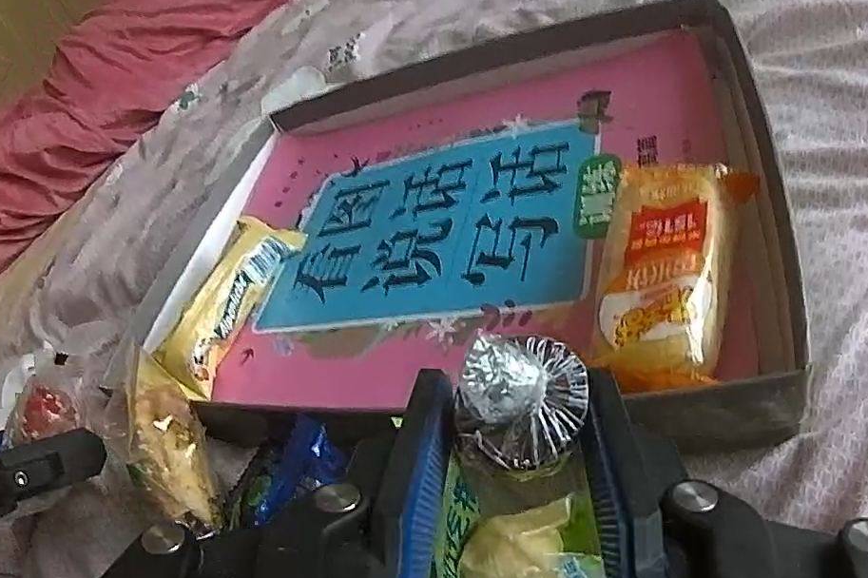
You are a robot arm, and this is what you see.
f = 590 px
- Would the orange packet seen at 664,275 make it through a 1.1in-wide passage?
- No.
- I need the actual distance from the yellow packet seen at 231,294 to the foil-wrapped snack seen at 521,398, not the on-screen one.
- 209mm.
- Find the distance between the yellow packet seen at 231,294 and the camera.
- 256mm.
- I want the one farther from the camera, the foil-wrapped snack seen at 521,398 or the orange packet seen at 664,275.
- The orange packet.
